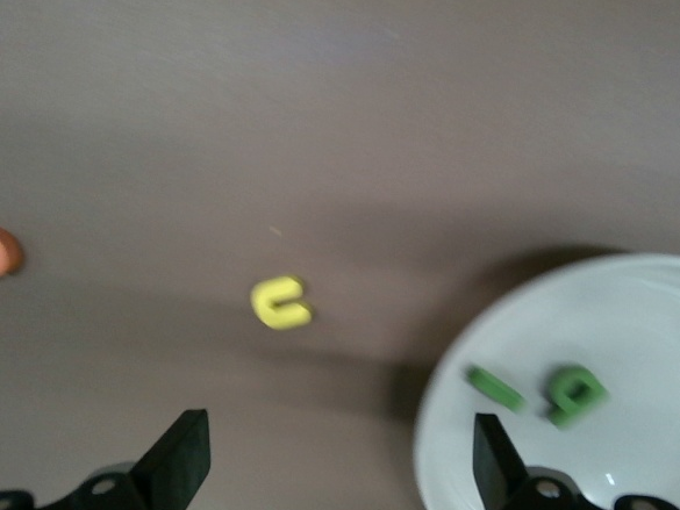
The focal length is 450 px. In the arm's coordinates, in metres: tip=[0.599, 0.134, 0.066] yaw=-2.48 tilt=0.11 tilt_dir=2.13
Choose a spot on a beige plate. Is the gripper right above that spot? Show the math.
Beige plate: pixel (651, 327)
Going straight down, the gripper lands at: (354, 344)
Gap right in the picture ≈ 0.148 m
Gap up in the picture ≈ 0.010 m
Picture right, in the arm's axes = (cos(yaw), sin(yaw)) = (cos(-2.48), sin(-2.48)) = (-0.789, -0.614)
Picture up, in the arm's axes = (-sin(yaw), cos(yaw)) = (0.614, -0.789)
Move = gap right * picture right + gap up * picture up = 0.148 * (-0.789, -0.614) + 0.010 * (0.614, -0.789) = (-0.111, -0.099) m
Target = tip + move = (0.599, 0.134) + (-0.111, -0.099) = (0.488, 0.035) m
Length of the move = sqrt((-0.111)^2 + (-0.099)^2) = 0.149 m
Lined up (within 0.02 m)? 0.149 >= 0.02, so no
